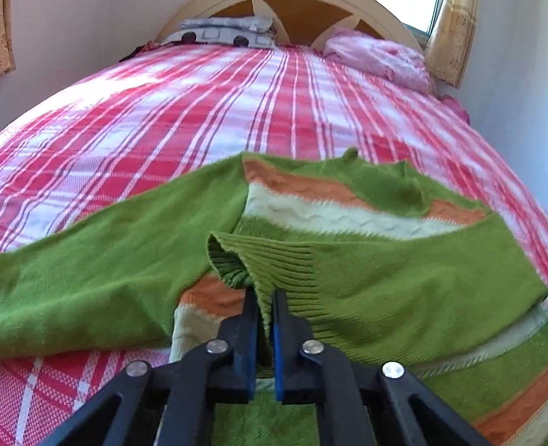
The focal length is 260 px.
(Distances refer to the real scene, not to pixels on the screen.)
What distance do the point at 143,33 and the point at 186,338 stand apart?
1.965m

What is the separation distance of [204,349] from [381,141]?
407 mm

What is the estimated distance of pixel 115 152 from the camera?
26.6cm

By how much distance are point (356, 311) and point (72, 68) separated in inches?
75.02

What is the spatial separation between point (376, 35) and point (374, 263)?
1.656m

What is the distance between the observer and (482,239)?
239 millimetres

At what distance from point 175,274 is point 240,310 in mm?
49

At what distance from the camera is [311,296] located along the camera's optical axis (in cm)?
14.3

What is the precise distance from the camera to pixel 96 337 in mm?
113

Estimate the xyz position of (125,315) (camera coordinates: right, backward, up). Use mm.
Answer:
(-86, -125, -54)

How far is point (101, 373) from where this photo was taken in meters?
0.107

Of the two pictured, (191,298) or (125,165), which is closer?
(191,298)

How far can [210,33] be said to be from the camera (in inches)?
40.62

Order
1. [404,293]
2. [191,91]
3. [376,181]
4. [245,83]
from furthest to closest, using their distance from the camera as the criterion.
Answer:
[245,83]
[191,91]
[376,181]
[404,293]

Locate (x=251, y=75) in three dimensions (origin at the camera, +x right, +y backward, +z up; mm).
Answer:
(-55, -599, 388)

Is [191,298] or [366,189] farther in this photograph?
[366,189]

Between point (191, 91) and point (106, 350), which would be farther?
point (191, 91)

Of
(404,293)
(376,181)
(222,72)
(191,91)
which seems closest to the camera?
(404,293)

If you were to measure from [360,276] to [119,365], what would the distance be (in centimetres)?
16.5

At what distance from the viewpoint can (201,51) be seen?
855 mm

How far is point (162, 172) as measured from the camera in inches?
9.71

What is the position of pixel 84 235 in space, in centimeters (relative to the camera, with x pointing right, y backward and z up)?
(-15.5, -17.0, -1.0)

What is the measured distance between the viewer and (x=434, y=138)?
49.0 centimetres
